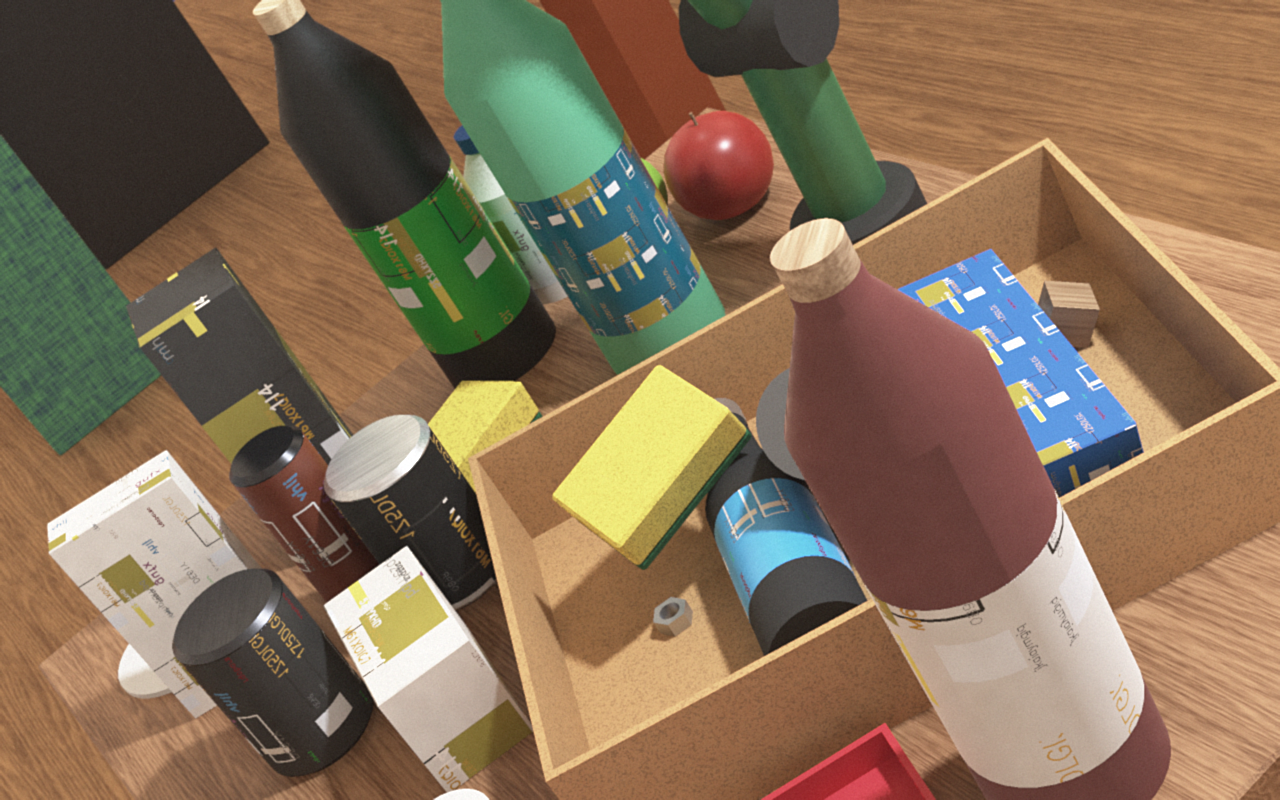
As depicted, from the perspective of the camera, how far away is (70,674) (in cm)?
135.0

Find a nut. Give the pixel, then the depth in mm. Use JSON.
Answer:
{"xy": [673, 616], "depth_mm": 1071}

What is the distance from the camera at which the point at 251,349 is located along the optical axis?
1239mm

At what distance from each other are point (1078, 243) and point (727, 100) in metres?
2.265

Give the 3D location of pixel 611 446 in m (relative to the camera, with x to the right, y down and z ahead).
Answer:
(-0.016, 0.026, 1.073)

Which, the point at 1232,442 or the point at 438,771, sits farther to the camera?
the point at 438,771

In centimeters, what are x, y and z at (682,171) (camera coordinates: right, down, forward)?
(3.0, -16.3, 136.6)

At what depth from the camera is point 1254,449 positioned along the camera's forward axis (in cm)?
90.9

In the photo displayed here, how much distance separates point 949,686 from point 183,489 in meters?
0.550

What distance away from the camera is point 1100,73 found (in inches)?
113.83

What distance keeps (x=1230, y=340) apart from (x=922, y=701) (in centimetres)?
23.4

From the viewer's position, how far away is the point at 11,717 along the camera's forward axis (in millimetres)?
2941

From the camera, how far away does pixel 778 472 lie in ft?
3.459

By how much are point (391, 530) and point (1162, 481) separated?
467 mm

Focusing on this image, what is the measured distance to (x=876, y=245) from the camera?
1.154 meters

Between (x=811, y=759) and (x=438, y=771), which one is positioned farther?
(x=438, y=771)

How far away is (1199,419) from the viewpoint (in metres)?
1.011

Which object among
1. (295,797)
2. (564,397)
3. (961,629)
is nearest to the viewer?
(961,629)
